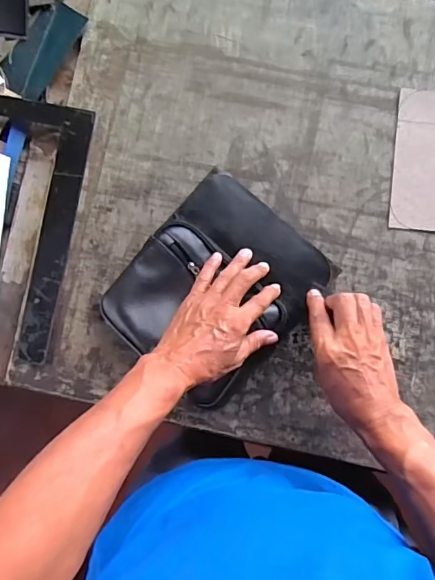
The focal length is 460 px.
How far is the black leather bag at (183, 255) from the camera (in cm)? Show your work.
Edge pixels: (270, 208), (137, 353)
Actual size ≈ 22.3 cm
Size in pixels = √((270 - 137)² + (353 - 208)²) = 197 px
Distance from the camera = focal length · actual size / size in pixels = 460 · 22.3 / 197 = 52.1 cm
